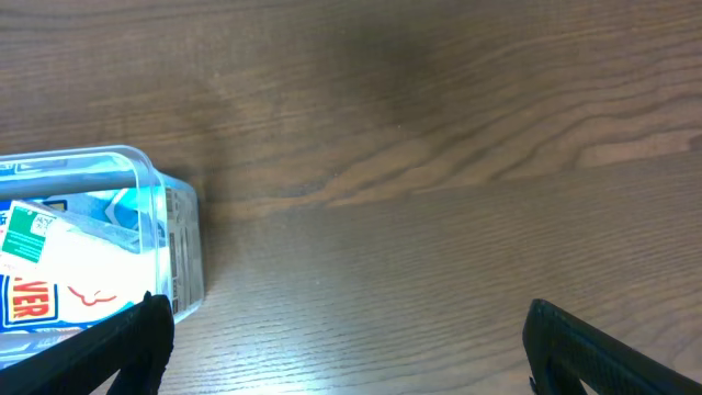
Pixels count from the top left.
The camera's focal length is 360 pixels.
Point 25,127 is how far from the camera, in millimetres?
316 mm.
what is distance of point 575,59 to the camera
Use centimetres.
Roughly 31.9 cm.
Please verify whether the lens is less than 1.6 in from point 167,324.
nope
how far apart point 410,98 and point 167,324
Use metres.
It comes to 0.274 m.
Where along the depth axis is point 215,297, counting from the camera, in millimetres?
Roughly 303 mm from the viewpoint.
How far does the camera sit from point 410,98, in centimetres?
31.7 cm.
